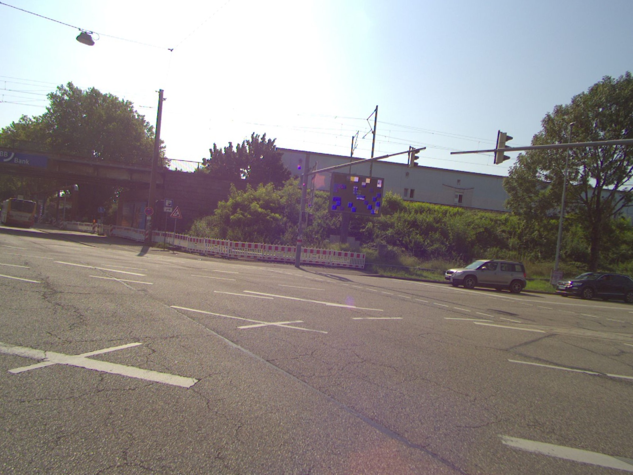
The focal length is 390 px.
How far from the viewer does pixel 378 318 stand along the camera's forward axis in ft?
28.7

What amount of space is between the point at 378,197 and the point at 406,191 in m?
39.0

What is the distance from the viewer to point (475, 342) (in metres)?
7.34

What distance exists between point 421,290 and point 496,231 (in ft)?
69.2

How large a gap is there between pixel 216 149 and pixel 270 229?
31.4m

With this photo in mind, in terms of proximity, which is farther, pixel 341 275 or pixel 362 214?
pixel 362 214

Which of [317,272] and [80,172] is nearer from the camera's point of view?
[317,272]

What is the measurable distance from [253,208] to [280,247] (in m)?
5.73

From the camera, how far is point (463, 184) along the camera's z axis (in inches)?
2565

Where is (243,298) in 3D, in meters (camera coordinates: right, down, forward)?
(-1.76, 1.40, 9.34)

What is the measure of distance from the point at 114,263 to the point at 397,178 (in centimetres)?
5510

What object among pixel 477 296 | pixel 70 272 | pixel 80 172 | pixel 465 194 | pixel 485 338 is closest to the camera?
pixel 485 338

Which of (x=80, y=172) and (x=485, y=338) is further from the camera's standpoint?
(x=80, y=172)

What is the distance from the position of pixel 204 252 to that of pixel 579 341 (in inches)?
835

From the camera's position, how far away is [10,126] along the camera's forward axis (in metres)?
63.8

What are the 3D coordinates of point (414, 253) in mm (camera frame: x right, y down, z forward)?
(7203, 1112, 28623)

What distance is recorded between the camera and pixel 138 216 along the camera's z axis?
37.2 m

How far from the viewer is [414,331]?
25.4 feet

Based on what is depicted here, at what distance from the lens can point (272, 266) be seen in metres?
22.1

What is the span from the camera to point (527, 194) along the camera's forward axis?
28854 millimetres

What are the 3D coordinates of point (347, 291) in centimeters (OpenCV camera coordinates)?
(106, 178, 1319)

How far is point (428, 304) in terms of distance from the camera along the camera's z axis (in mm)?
12195

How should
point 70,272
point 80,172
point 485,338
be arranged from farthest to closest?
point 80,172 → point 70,272 → point 485,338
